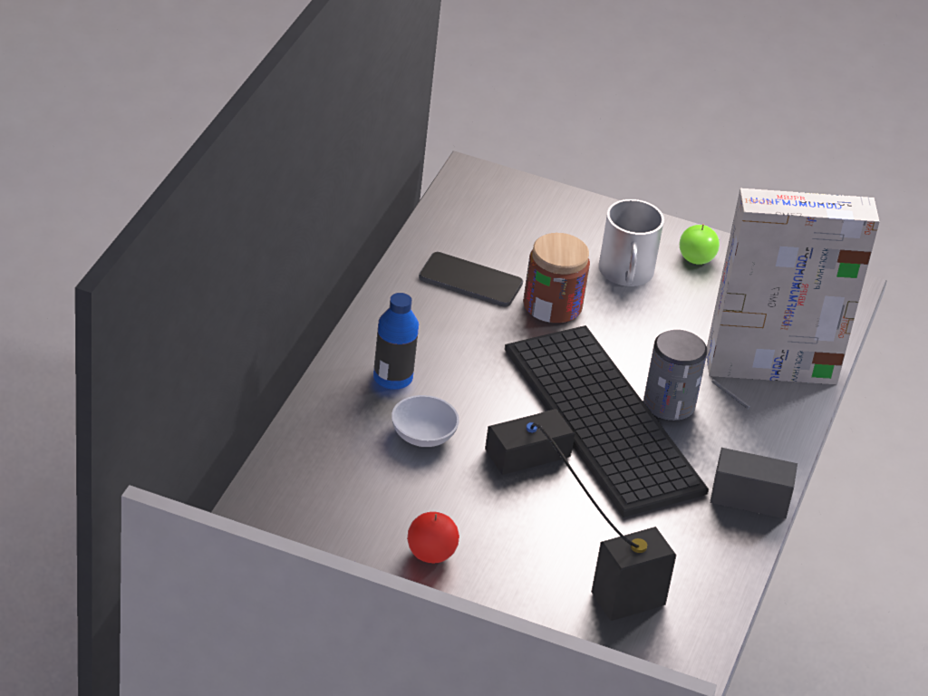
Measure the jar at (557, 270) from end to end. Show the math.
Physical size ≈ 12.8 cm
Edge pixels: (550, 321), (563, 233)
Size in the image = √((563 − 550)² + (321 − 233)²) = 89 px
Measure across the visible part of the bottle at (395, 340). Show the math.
Physical size ≈ 5.4 cm
Edge pixels: (376, 339), (416, 342)
Size in the image = √((416 − 376)² + (342 − 339)²) = 40 px
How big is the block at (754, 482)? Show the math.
Physical size ≈ 10.3 cm
Edge pixels: (715, 474), (792, 491)
Size in the image = √((792 − 715)² + (491 − 474)²) = 79 px
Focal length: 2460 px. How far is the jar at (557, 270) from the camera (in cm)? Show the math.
Distance from the camera = focal length × physical size ÷ size in the image = 2460 × 12.8 ÷ 89 = 353.8 cm
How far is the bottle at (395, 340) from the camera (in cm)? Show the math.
Distance from the camera = focal length × physical size ÷ size in the image = 2460 × 5.4 ÷ 40 = 332.1 cm
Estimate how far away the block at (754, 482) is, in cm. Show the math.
Distance from the camera = focal length × physical size ÷ size in the image = 2460 × 10.3 ÷ 79 = 320.7 cm
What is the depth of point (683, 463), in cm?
330.6
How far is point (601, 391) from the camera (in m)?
3.40
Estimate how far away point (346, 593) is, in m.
2.81
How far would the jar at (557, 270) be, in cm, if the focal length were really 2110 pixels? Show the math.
Distance from the camera = focal length × physical size ÷ size in the image = 2110 × 12.8 ÷ 89 = 303.5 cm
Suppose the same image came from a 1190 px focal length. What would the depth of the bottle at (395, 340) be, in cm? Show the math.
Distance from the camera = focal length × physical size ÷ size in the image = 1190 × 5.4 ÷ 40 = 160.7 cm
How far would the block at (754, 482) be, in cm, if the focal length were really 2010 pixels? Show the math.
Distance from the camera = focal length × physical size ÷ size in the image = 2010 × 10.3 ÷ 79 = 262.1 cm
